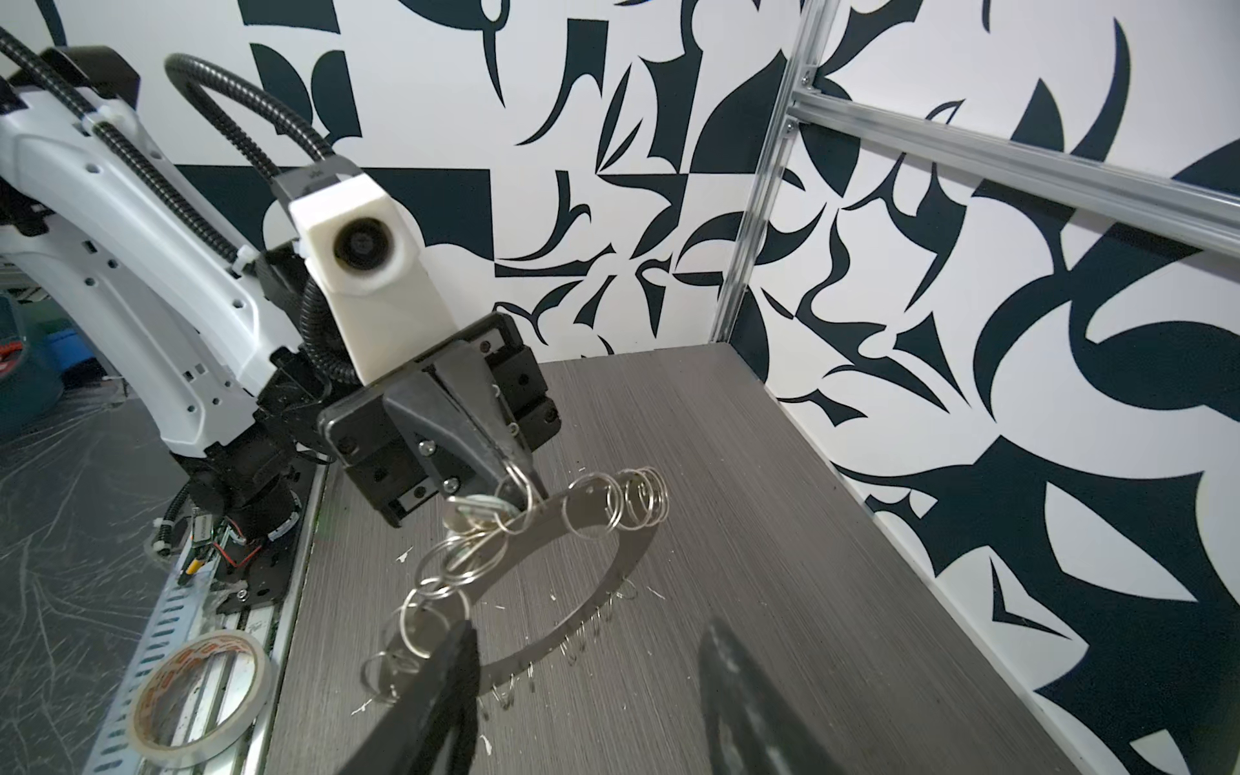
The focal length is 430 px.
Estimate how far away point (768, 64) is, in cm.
66.3
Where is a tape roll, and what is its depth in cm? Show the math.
Pixel: (221, 641)
Endpoints: (165, 659), (234, 741)
Size in the image = √((234 - 165)² + (741 - 659)²) = 107 px
True size ≈ 9.6 cm
Distance = focal length × true size / size in the image = 430 × 9.6 / 107 = 38.6 cm
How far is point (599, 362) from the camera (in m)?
0.81
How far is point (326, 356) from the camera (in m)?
0.23
